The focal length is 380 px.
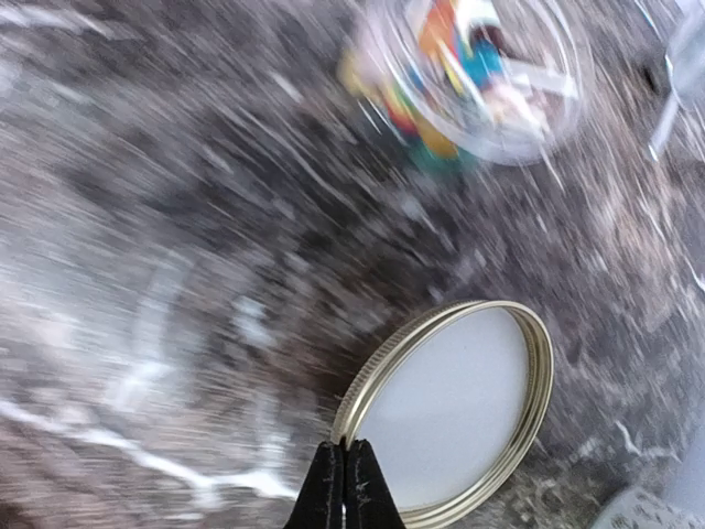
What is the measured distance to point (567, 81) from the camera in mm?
182

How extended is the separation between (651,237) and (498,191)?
0.15m

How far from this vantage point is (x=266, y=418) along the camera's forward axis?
0.14 meters

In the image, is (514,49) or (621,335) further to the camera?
(621,335)

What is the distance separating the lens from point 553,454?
18.5cm

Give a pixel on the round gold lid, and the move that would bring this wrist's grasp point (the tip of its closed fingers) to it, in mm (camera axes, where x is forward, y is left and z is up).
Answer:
(446,407), offset (14, -32, 8)

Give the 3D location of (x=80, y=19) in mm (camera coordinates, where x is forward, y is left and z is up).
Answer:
(112, 113, 107)

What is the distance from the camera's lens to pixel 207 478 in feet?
0.44

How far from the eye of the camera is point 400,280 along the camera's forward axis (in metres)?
0.15

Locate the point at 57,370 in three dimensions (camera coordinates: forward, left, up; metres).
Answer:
(0.116, 0.112, -0.042)

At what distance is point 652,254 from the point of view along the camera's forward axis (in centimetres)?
20.9

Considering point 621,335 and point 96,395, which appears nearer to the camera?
point 96,395

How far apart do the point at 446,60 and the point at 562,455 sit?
0.23m

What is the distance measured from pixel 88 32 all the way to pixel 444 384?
193 mm

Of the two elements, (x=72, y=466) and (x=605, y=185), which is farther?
(x=605, y=185)

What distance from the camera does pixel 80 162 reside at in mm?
117

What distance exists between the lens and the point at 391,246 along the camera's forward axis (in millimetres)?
152

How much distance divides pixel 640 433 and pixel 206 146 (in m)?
0.35
